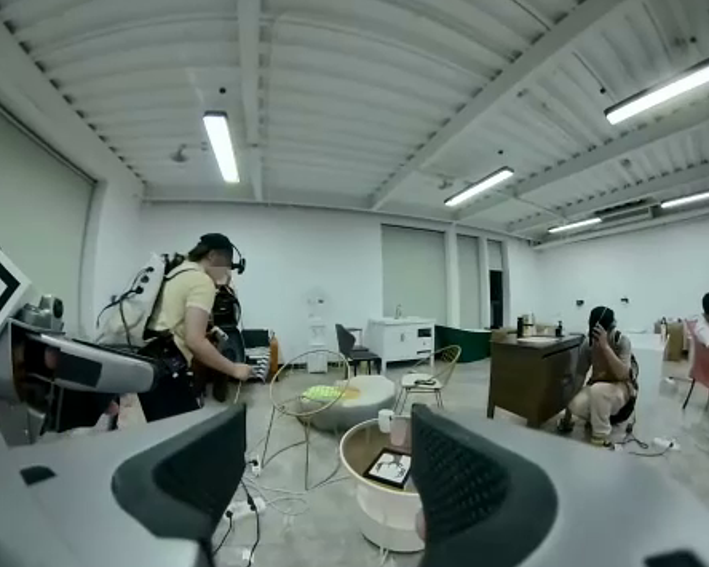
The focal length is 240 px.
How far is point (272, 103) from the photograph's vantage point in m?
1.801

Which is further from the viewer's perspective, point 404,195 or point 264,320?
point 404,195

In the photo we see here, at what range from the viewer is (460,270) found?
4.921 m

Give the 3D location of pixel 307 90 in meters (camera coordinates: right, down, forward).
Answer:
(-0.361, -1.642, 1.712)

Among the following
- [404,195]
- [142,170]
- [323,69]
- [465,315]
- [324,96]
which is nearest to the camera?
[323,69]

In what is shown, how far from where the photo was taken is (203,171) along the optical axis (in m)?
2.761

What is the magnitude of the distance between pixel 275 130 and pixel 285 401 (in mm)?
2851

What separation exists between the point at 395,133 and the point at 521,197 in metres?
2.383

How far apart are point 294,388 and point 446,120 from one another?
11.061ft

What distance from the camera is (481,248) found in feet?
16.638

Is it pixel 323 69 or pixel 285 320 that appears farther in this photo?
pixel 285 320

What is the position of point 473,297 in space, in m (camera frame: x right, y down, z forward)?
(2.566, 0.297, 4.992)

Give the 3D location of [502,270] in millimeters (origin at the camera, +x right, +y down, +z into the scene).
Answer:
(3362, -303, 5128)

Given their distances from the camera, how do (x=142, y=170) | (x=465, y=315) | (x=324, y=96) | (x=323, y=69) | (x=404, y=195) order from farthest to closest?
(x=465, y=315), (x=404, y=195), (x=142, y=170), (x=324, y=96), (x=323, y=69)

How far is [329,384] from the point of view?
2.941 meters

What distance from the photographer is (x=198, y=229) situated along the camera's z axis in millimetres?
3234

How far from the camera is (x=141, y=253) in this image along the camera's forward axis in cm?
288.9

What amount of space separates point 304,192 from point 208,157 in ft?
4.991

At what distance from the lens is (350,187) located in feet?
11.854

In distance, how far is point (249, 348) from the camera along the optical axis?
3.143m

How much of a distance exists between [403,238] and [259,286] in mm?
2749

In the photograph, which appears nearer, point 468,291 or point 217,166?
point 217,166

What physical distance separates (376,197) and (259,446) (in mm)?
3641
